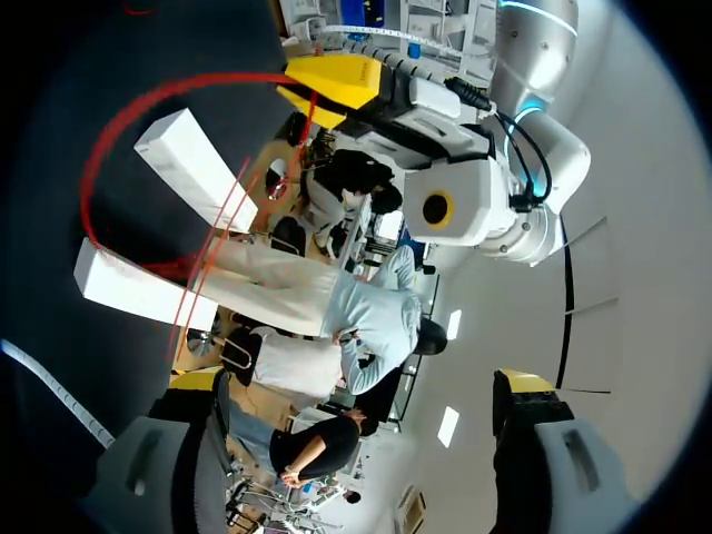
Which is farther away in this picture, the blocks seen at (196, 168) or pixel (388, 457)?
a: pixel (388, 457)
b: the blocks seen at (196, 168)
a: pixel (388, 457)
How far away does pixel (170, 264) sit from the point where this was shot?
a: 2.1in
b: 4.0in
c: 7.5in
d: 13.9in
d: 13.9in
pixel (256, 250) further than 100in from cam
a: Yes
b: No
b: No
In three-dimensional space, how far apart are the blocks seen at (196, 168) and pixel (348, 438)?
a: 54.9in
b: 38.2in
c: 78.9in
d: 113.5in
a: 54.9in
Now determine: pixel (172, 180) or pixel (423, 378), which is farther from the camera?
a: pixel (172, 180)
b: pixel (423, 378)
b: pixel (423, 378)
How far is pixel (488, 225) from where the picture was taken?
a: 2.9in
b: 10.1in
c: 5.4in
c: 5.4in
